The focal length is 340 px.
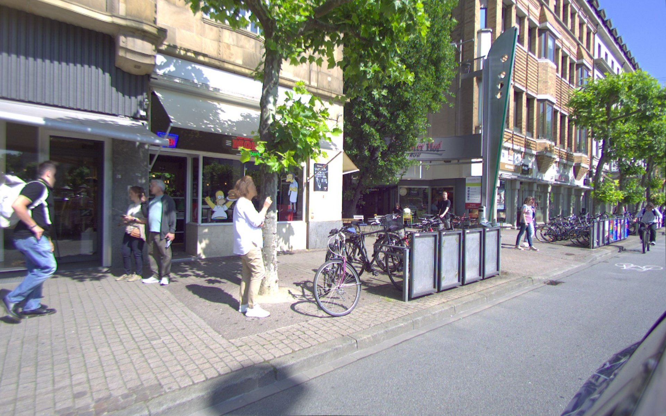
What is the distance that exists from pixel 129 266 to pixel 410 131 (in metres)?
11.2

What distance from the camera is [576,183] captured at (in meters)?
24.2

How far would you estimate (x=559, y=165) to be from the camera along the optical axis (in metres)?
22.7

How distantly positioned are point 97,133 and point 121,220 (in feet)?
4.98

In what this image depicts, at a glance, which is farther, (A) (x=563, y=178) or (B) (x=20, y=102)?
(A) (x=563, y=178)

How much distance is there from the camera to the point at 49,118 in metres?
4.80

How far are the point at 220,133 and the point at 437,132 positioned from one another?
15261 millimetres

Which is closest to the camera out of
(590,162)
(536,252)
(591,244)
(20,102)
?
(20,102)

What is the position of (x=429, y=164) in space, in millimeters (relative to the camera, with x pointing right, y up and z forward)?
(5070, 1898, 17208)

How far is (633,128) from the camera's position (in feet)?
64.2

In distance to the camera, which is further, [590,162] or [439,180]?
[590,162]

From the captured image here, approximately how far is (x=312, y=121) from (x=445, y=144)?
43.8 ft

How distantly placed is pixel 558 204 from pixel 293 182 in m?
21.9

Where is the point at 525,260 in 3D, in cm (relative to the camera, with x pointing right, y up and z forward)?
(514, -142, 898)

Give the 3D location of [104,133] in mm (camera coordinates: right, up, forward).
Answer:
(-3104, 933, 4762)

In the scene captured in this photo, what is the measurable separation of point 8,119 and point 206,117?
3088mm

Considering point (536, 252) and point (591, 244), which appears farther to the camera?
point (591, 244)

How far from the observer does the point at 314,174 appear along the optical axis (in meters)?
9.21

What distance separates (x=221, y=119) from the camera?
7051 mm

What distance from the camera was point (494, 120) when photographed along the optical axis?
15.7 m

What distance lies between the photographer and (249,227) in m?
4.38

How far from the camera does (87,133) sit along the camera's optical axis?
4.68 metres

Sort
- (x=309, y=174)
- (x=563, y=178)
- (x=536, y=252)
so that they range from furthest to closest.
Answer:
1. (x=563, y=178)
2. (x=536, y=252)
3. (x=309, y=174)
